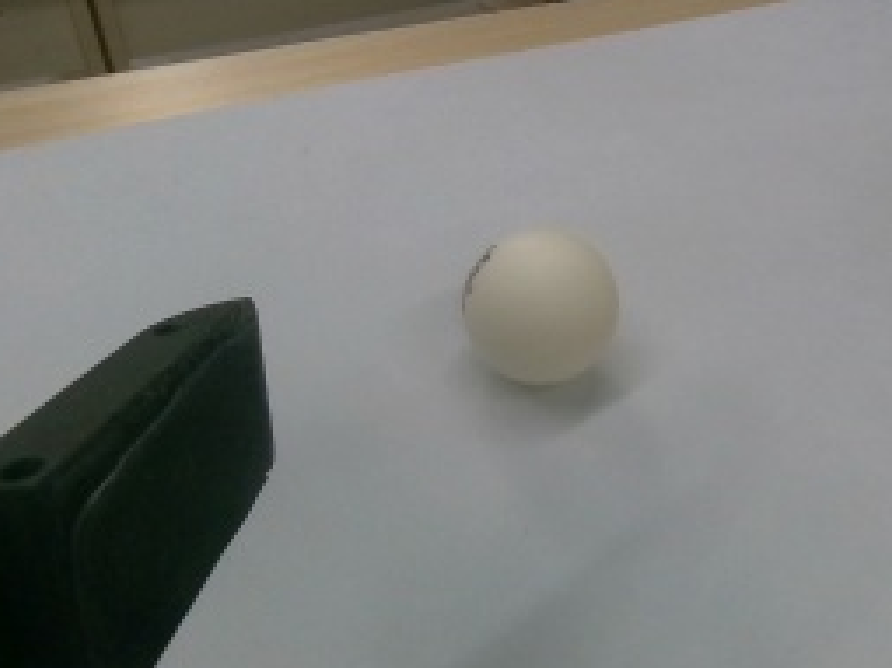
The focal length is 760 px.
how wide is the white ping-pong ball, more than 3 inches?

No

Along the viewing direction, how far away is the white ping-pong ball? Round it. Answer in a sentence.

The white ping-pong ball is at a depth of 7 inches.

